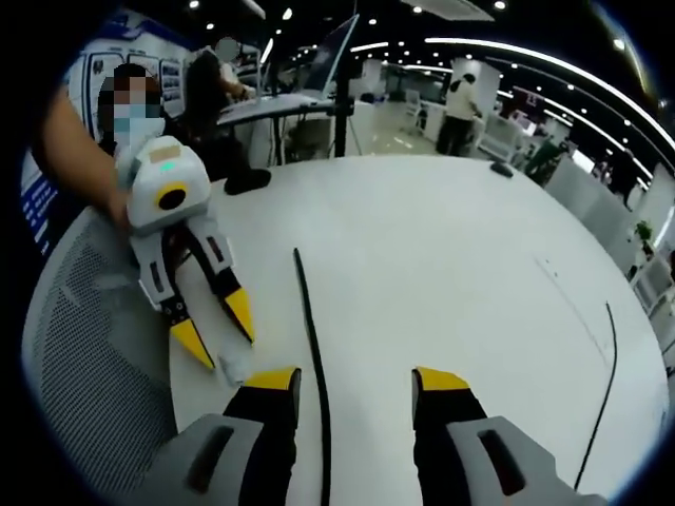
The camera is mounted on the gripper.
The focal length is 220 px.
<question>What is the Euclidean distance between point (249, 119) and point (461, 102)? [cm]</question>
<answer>309.2 centimetres</answer>
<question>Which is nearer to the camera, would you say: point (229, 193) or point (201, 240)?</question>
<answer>point (201, 240)</answer>
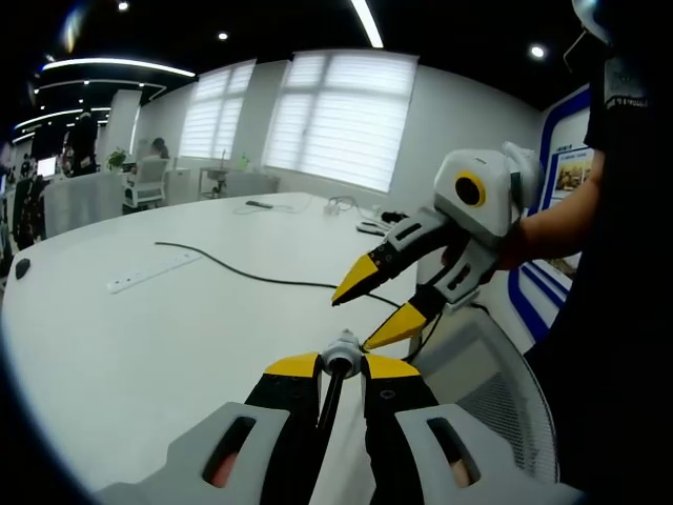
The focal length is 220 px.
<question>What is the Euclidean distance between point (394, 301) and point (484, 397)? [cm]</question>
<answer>38.9 centimetres</answer>
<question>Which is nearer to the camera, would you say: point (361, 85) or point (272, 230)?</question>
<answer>point (272, 230)</answer>
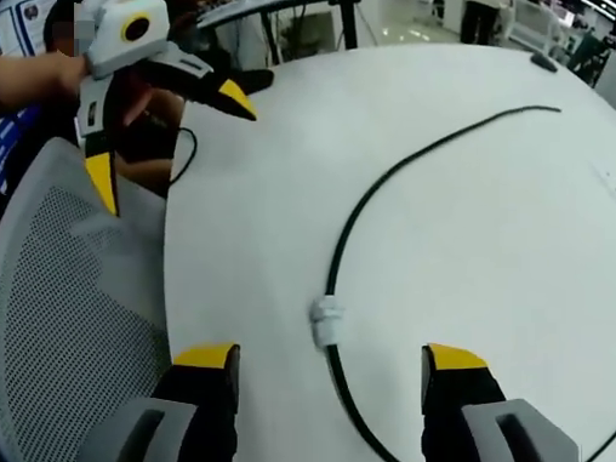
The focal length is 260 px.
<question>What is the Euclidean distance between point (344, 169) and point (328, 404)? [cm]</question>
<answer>20.5 centimetres</answer>
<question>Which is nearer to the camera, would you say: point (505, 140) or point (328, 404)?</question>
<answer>point (328, 404)</answer>
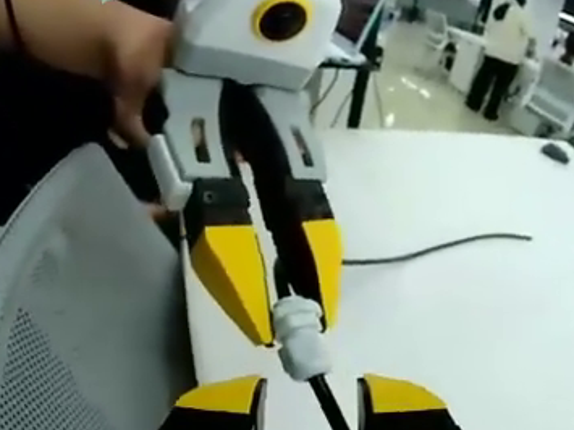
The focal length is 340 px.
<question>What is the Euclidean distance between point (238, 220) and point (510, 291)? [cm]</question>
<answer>39.7 centimetres</answer>
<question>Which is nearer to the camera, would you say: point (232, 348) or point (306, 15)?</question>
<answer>point (306, 15)</answer>
